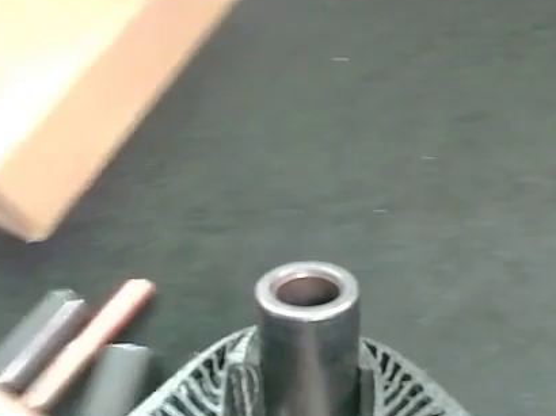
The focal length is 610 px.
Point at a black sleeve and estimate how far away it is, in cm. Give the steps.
Pixel: (305, 344)
Edges: (262, 366), (358, 360)
Size in the image = sqrt((358 - 262)^2 + (366 - 360)^2) = 96 px
Actual size: about 1.8 cm
Distance from the camera = focal length * actual size / size in the image = 610 * 1.8 / 96 = 11.4 cm
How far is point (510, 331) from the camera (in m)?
0.202
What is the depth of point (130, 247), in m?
0.252
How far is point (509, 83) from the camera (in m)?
0.259
